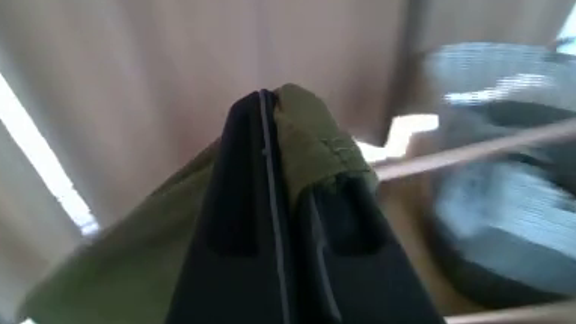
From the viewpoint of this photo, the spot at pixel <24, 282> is 105.5 centimetres away.
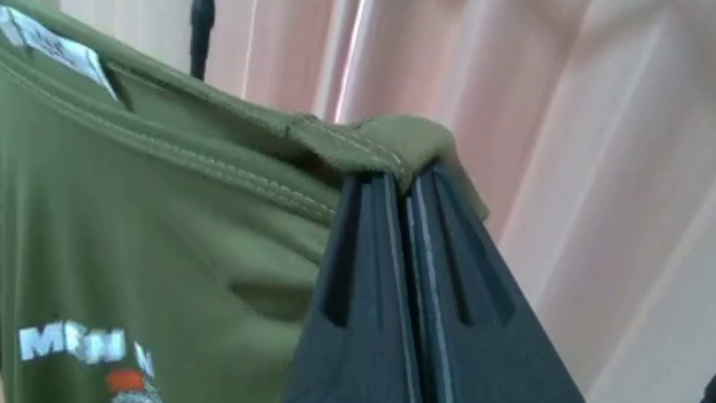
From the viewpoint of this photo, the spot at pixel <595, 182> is 59.9 centimetres away.
